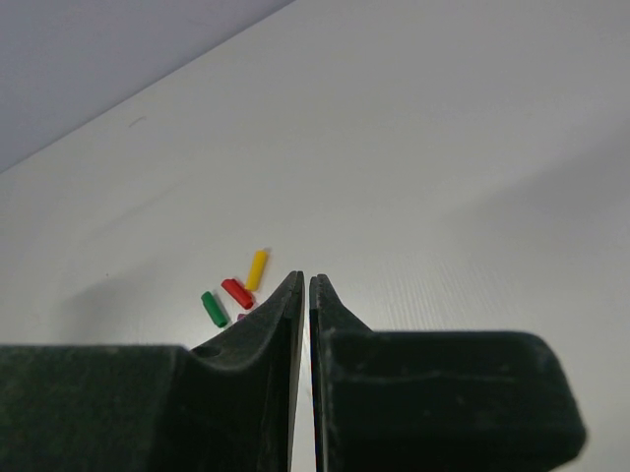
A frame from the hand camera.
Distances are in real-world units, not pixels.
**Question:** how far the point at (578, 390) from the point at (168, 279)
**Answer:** 39.9 centimeters

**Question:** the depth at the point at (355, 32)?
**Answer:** 47.4 centimeters

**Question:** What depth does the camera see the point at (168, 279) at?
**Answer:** 44.4 centimeters

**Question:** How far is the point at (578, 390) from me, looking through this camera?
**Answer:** 25.6 centimeters

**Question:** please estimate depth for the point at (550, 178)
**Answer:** 31.5 centimeters

